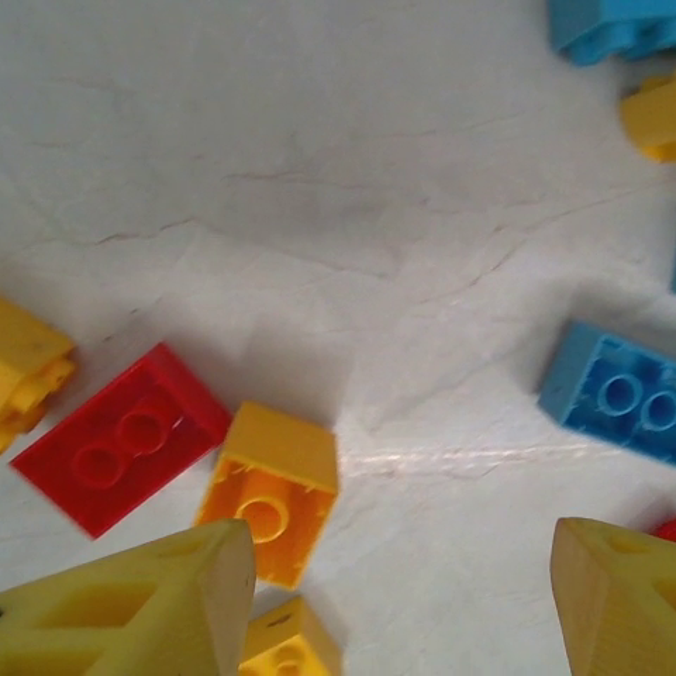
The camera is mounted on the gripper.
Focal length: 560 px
Looking through the camera, the red brick seen at (x=117, y=445) is about 0.152 m away.
Compared with the jaws, the orange brick seen at (x=268, y=490) is off to the left.
The orange brick seen at (x=268, y=490) lies ahead of the gripper tips, along the gripper axis, by 0.045 m.
The red brick seen at (x=117, y=445) is positioned to the gripper's left.
